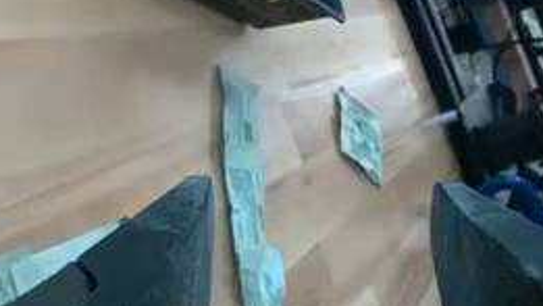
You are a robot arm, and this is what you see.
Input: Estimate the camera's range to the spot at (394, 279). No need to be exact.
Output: Approximately 46 cm.
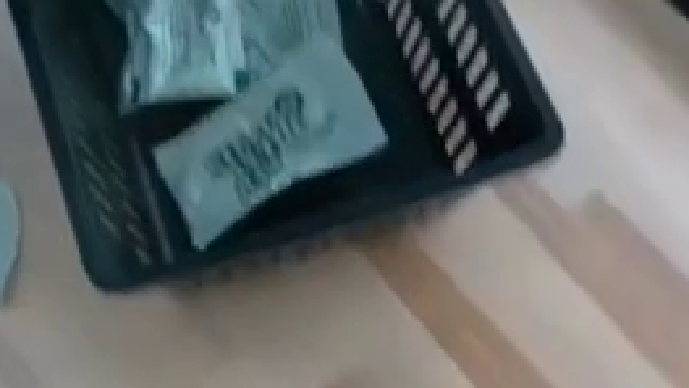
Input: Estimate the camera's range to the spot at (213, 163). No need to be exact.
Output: Approximately 24 cm.
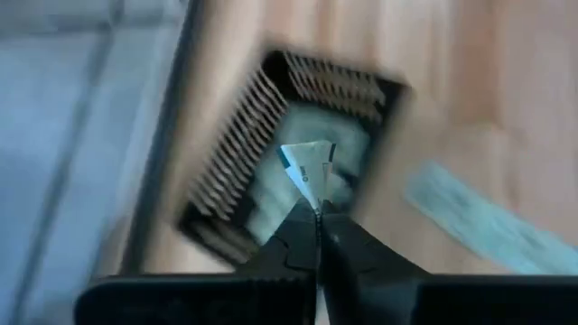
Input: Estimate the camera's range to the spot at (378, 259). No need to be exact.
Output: Approximately 6 cm.
